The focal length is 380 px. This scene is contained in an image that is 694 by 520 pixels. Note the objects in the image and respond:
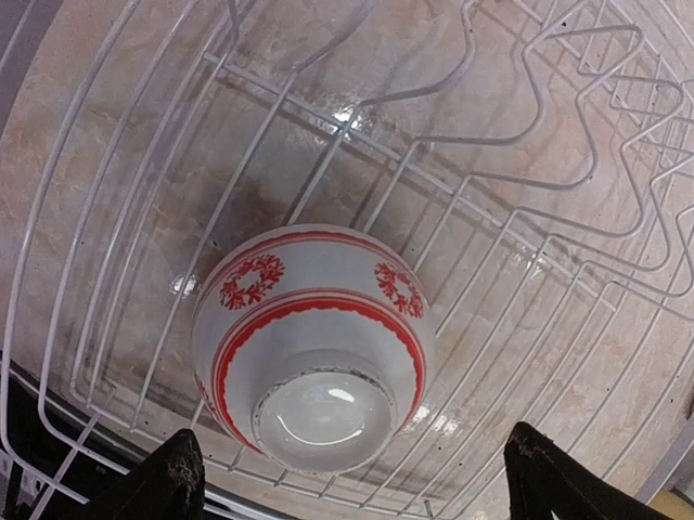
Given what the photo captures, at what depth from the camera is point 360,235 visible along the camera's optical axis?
0.509 feet

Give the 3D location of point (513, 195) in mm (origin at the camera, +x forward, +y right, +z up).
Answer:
(200, 93, 37)

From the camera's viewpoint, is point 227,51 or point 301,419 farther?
point 227,51

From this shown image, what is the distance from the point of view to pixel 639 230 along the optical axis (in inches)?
8.67

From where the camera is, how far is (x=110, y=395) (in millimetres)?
194

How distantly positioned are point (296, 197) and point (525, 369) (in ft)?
0.60

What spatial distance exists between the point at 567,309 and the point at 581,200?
0.07 m

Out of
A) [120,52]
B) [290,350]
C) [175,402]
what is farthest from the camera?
[175,402]

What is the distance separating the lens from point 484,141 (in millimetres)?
191

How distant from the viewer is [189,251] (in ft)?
0.60

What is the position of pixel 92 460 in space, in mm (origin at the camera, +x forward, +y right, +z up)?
(188, -167, -131)

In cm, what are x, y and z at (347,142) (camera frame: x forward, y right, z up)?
(18.3, 0.0, 5.8)

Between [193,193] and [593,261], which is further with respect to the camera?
[593,261]

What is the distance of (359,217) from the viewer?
0.19m

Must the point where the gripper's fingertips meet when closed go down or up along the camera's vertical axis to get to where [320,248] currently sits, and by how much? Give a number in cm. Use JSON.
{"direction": "up", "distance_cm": 5.5}

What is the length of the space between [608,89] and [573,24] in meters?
0.05

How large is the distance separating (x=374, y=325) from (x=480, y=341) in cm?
11.7

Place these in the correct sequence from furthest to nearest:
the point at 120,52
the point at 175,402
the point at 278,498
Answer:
the point at 278,498 > the point at 175,402 > the point at 120,52

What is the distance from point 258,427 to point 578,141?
0.23m

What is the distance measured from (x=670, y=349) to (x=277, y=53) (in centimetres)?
38.6

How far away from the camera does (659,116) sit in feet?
0.67

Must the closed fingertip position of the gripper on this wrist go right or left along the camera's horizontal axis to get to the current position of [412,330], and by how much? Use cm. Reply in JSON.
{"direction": "right", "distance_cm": 2.3}

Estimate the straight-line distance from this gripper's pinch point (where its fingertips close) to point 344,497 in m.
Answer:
0.18

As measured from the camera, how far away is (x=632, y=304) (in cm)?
23.4

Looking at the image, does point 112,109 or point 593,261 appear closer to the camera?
point 112,109

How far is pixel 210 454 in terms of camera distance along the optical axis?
0.21 meters

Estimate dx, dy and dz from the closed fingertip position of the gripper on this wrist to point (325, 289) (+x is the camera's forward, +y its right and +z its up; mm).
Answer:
(36, -9, 41)
